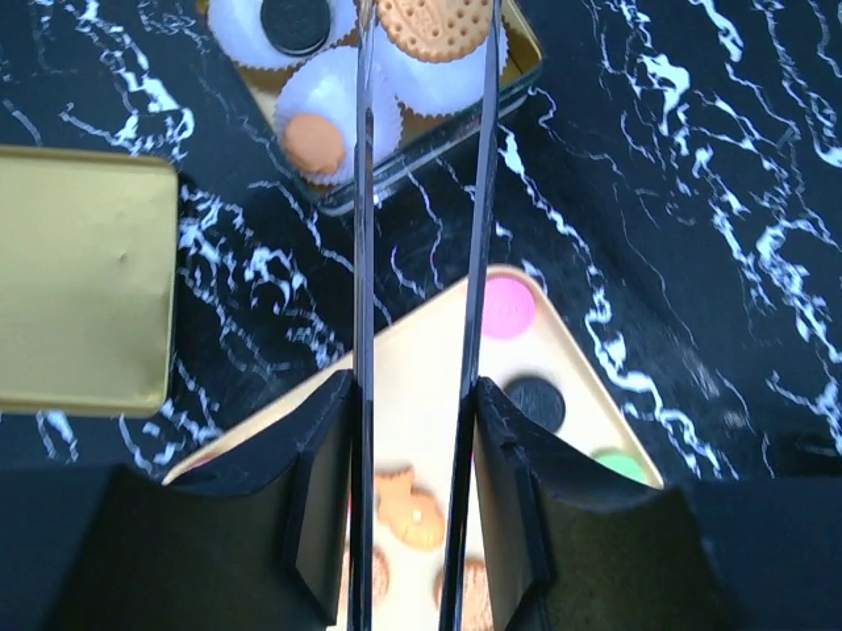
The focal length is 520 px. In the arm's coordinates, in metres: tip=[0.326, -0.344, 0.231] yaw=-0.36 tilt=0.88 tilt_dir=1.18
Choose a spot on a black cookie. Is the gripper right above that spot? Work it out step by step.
Black cookie: pixel (296, 25)
Going straight down, the gripper lands at: (406, 352)
Gap right in the picture: about -0.076 m
Gap up in the picture: about 0.217 m
Picture right, in the arm's axes = (cos(yaw), sin(yaw)) = (cos(-0.36), sin(-0.36)) = (0.936, -0.352)
Picture up, in the arm's axes = (-sin(yaw), cos(yaw)) = (0.352, 0.936)
Move = gap right * picture right + gap up * picture up = -0.076 * (0.936, -0.352) + 0.217 * (0.352, 0.936) = (0.005, 0.230) m
New position = tip + move = (0.326, -0.344) + (0.005, 0.230) = (0.331, -0.114) m
Distance to move = sqrt(0.005^2 + 0.230^2) = 0.230 m
Lined up (within 0.02 m)? 0.230 >= 0.02, so no
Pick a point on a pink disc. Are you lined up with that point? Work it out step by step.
Pink disc: pixel (509, 301)
Going straight down, the gripper lands at: (406, 352)
Gap right in the picture: about 0.070 m
Gap up in the picture: about 0.036 m
Picture right, in the arm's axes = (cos(yaw), sin(yaw)) = (cos(-0.36), sin(-0.36)) = (0.936, -0.352)
Picture up, in the arm's axes = (-sin(yaw), cos(yaw)) = (0.352, 0.936)
Move = gap right * picture right + gap up * picture up = 0.070 * (0.936, -0.352) + 0.036 * (0.352, 0.936) = (0.078, 0.009) m
New position = tip + move = (0.326, -0.344) + (0.078, 0.009) = (0.404, -0.335) m
Distance to move = sqrt(0.078^2 + 0.009^2) = 0.079 m
Lined up (within 0.02 m)? 0.079 >= 0.02, so no
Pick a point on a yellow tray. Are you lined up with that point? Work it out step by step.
Yellow tray: pixel (88, 220)
Going straight down, the gripper lands at: (406, 352)
Gap right in the picture: about -0.221 m
Gap up in the picture: about 0.089 m
Picture right, in the arm's axes = (cos(yaw), sin(yaw)) = (cos(-0.36), sin(-0.36)) = (0.936, -0.352)
Picture up, in the arm's axes = (-sin(yaw), cos(yaw)) = (0.352, 0.936)
Move = gap right * picture right + gap up * picture up = -0.221 * (0.936, -0.352) + 0.089 * (0.352, 0.936) = (-0.176, 0.161) m
New position = tip + move = (0.326, -0.344) + (-0.176, 0.161) = (0.150, -0.183) m
Distance to move = sqrt((-0.176)^2 + 0.161^2) = 0.239 m
Lined up (within 0.02 m)? 0.239 >= 0.02, so no
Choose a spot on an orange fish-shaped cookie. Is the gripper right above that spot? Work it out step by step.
Orange fish-shaped cookie: pixel (408, 509)
Going straight down, the gripper lands at: (406, 352)
Gap right in the picture: about 0.002 m
Gap up in the picture: about -0.106 m
Picture right, in the arm's axes = (cos(yaw), sin(yaw)) = (cos(-0.36), sin(-0.36)) = (0.936, -0.352)
Picture up, in the arm's axes = (-sin(yaw), cos(yaw)) = (0.352, 0.936)
Move = gap right * picture right + gap up * picture up = 0.002 * (0.936, -0.352) + (-0.106) * (0.352, 0.936) = (-0.035, -0.100) m
New position = tip + move = (0.326, -0.344) + (-0.035, -0.100) = (0.291, -0.444) m
Distance to move = sqrt((-0.035)^2 + (-0.100)^2) = 0.106 m
Lined up (within 0.02 m)? 0.106 >= 0.02, so no
